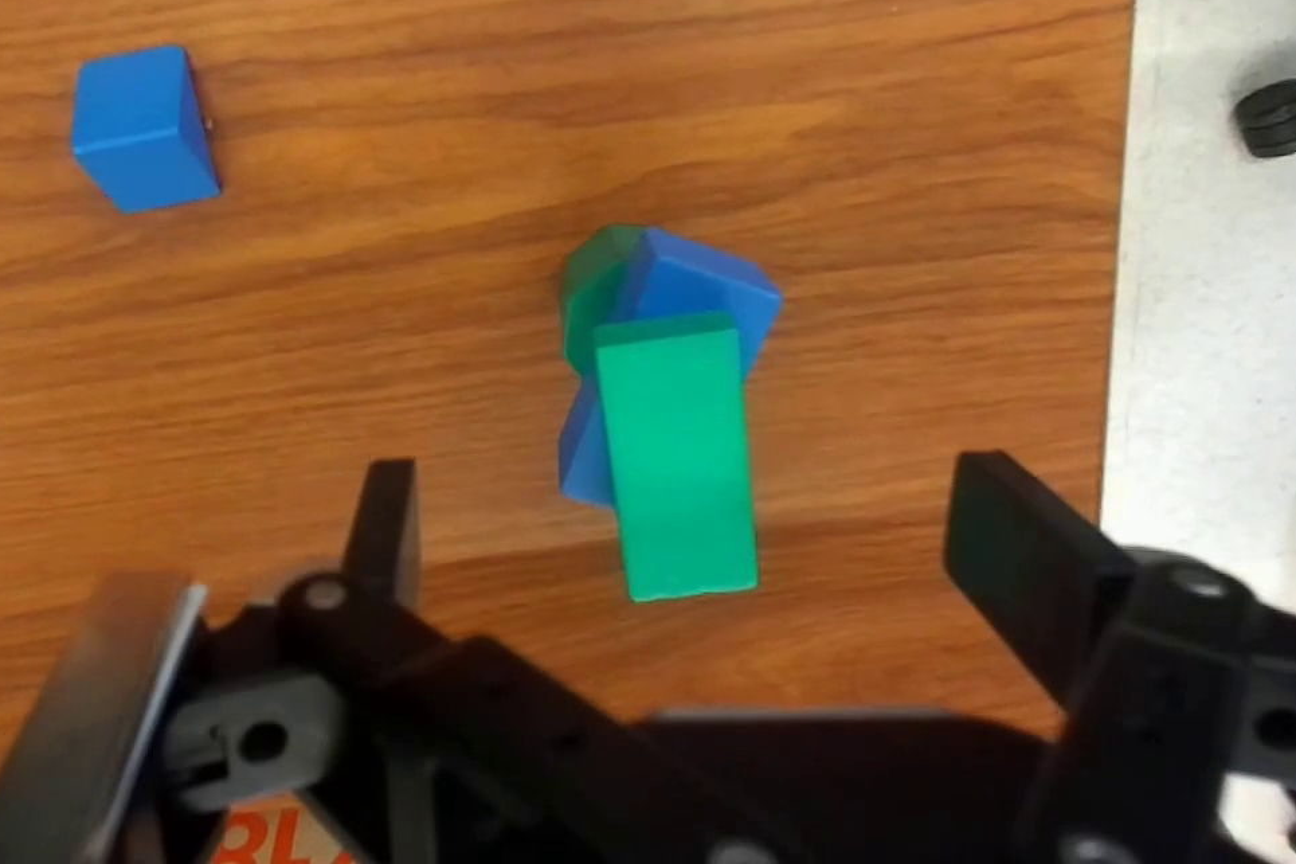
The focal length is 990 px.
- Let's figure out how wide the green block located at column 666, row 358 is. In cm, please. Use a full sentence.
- The green block located at column 666, row 358 has a width of 2.8 centimetres.
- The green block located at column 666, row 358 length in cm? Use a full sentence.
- A ruler laid along the green block located at column 666, row 358 would read about 6.2 centimetres.
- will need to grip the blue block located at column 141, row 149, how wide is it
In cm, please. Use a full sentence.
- The width across the blue block located at column 141, row 149 works out to 3.3 centimetres.
